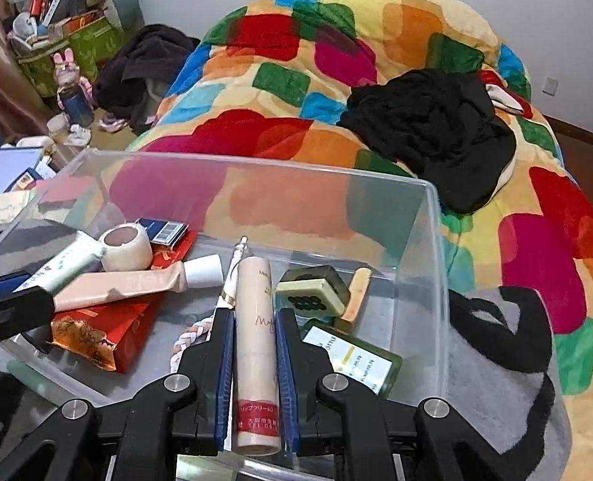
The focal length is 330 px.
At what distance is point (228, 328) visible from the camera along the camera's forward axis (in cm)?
10.4

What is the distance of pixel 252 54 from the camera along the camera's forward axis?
1.931ft

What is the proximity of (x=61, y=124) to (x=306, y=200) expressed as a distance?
0.988 metres

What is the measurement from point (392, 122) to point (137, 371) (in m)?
0.465

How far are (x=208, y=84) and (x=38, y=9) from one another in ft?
5.299

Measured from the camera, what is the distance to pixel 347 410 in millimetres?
71

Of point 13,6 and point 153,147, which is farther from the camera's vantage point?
point 13,6

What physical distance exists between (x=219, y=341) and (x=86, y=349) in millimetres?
118

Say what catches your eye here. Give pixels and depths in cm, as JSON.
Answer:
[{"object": "beige stick-shaped tube", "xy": [253, 338], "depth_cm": 10.4}, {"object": "green bottle", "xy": [358, 360], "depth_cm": 13.5}, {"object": "pale green tube", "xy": [203, 471], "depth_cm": 12.6}]

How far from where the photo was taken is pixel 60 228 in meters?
0.201

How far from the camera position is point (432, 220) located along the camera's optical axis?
0.158 m

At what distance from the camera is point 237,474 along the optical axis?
0.445 feet

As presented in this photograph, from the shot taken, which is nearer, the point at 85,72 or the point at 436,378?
the point at 436,378

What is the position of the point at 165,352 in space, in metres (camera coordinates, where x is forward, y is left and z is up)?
(0.183, 0.079, -0.070)

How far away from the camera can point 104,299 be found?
0.173 m

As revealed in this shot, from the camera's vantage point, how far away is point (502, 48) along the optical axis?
0.590 metres

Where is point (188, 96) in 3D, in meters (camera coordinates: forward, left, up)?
(0.563, 0.199, 0.276)
